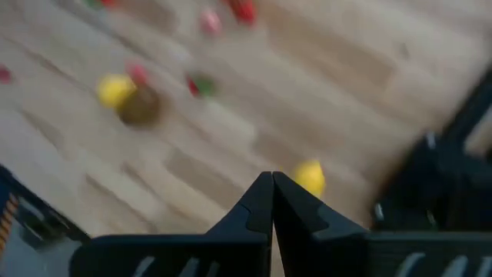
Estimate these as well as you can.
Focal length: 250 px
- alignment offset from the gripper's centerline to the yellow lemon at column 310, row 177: right 6.8 centimetres; down 10.6 centimetres
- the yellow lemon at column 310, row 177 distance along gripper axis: 19.5 centimetres
